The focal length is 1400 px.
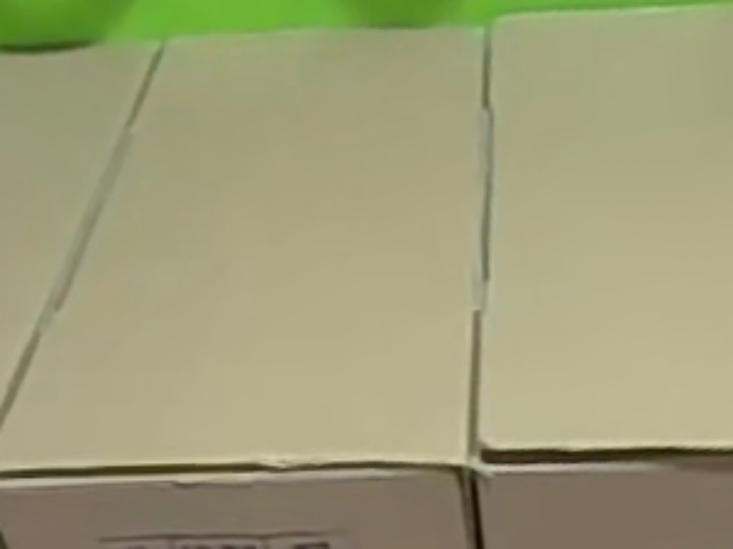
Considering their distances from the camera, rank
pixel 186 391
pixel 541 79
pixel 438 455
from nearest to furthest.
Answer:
pixel 438 455, pixel 186 391, pixel 541 79

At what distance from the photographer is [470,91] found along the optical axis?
54.0 centimetres

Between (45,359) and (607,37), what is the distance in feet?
0.88

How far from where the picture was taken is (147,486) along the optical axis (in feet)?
1.28

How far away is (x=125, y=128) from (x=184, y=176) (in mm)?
50

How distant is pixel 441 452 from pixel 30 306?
158 mm

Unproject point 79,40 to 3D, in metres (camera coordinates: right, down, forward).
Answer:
(-0.125, -0.102, 0.621)

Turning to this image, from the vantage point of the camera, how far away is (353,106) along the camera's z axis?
53.9 cm

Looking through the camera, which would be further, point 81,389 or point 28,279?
point 28,279

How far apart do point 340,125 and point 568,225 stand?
107 mm

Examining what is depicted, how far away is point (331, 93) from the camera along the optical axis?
0.55 metres

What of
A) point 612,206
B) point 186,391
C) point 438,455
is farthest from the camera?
point 612,206

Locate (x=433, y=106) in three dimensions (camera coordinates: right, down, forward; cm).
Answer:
(2.6, -6.4, 53.3)

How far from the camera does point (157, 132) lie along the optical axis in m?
0.54

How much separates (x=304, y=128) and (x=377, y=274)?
0.316ft

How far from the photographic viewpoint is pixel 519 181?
48.6 cm

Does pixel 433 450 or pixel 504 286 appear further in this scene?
pixel 504 286

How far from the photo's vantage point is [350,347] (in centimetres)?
42.4

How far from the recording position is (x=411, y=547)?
0.40m

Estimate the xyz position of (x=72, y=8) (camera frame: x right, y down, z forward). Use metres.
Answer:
(-0.126, -0.114, 0.610)

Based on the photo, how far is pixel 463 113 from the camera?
525 millimetres

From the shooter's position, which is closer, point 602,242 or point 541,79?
point 602,242

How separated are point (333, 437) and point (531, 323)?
7.4cm
